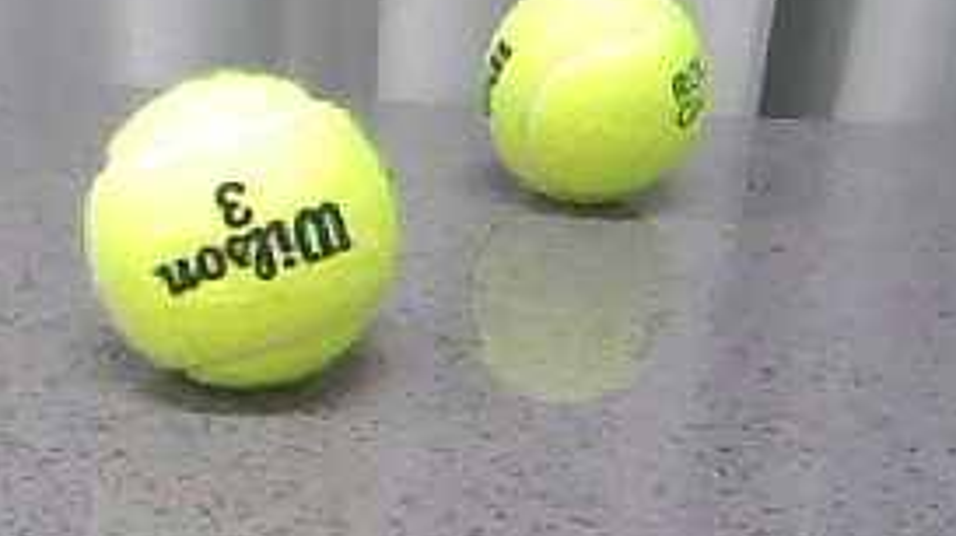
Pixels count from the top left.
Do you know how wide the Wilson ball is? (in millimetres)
Approx. 68 mm
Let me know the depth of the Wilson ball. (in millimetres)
Approx. 365 mm
